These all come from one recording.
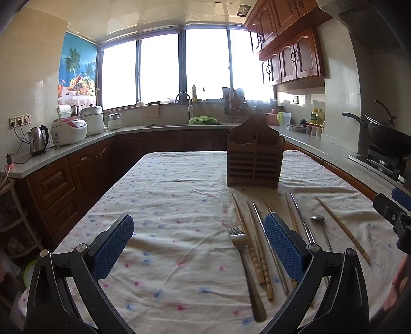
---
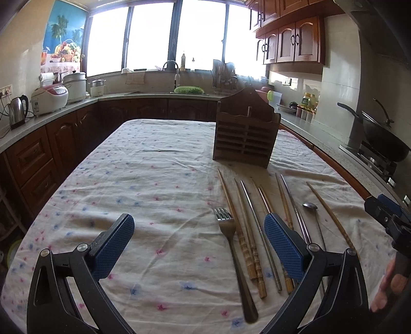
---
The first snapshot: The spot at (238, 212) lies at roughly 12 inches from the camera.
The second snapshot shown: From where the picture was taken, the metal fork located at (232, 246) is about 7 inches away.
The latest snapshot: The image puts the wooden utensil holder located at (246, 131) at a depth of 13 inches.
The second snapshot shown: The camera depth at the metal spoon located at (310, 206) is 10 inches.
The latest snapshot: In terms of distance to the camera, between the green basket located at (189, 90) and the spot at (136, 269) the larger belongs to the green basket located at (189, 90).
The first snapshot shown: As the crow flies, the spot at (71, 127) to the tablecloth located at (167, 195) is 42 inches.
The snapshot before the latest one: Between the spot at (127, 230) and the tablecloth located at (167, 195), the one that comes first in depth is the spot at (127, 230).
